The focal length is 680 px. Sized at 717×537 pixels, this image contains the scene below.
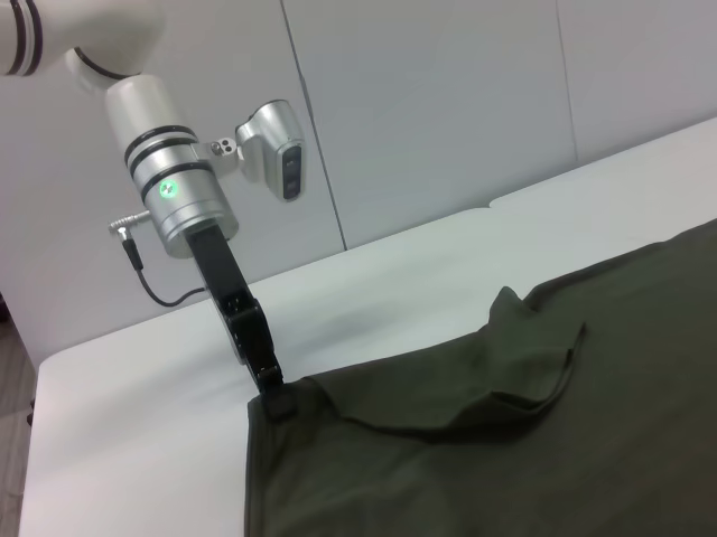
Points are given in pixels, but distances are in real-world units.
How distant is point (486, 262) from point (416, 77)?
297mm

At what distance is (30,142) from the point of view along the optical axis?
73.3 centimetres

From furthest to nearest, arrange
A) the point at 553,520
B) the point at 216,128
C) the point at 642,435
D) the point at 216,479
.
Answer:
the point at 216,128 > the point at 216,479 > the point at 642,435 > the point at 553,520

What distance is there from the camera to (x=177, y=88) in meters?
0.775

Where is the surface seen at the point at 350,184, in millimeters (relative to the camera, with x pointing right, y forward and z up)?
(-20, 883, 113)

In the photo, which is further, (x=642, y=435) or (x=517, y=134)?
(x=517, y=134)

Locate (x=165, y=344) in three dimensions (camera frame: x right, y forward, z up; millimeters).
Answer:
(-215, 735, -79)

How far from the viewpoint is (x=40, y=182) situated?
74.6 cm

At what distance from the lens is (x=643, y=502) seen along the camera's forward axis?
33.5 cm

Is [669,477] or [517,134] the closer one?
[669,477]

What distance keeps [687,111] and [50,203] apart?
92.2 cm

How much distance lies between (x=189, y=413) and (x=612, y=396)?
1.099ft

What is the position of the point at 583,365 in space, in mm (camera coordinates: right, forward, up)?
(150, 469, -65)

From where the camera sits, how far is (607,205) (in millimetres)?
804

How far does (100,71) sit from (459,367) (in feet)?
1.173

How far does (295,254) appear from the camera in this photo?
0.878m

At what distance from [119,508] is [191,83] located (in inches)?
19.34

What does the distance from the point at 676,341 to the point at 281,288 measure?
469 mm

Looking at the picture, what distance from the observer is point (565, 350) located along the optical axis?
0.485m

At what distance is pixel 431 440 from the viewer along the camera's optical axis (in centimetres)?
43.0

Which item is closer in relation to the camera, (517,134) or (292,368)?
(292,368)

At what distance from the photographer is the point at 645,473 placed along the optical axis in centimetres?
35.5

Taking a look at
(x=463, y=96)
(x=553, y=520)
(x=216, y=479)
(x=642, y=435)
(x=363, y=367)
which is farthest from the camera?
(x=463, y=96)
